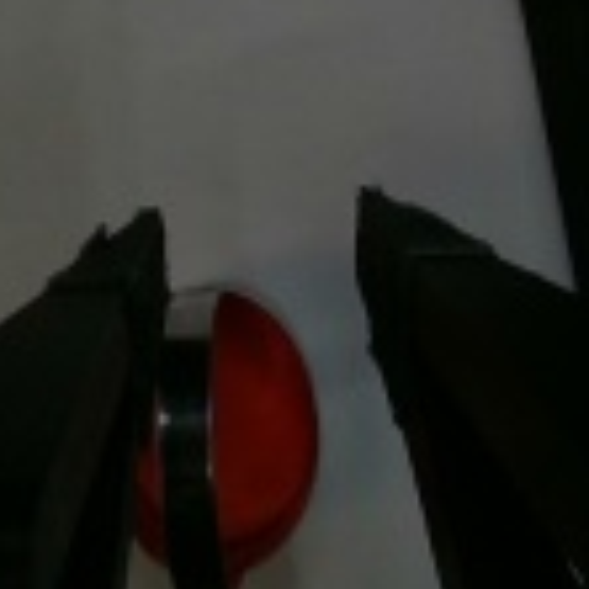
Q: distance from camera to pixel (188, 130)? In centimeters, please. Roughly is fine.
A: 24 cm
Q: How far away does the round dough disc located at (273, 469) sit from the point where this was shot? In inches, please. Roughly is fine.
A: 8 in
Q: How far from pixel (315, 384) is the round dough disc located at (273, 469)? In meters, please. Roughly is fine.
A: 0.04 m
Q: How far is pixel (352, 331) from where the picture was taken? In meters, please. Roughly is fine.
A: 0.24 m
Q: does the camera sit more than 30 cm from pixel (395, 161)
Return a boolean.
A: false
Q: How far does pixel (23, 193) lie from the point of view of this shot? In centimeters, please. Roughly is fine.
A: 24 cm
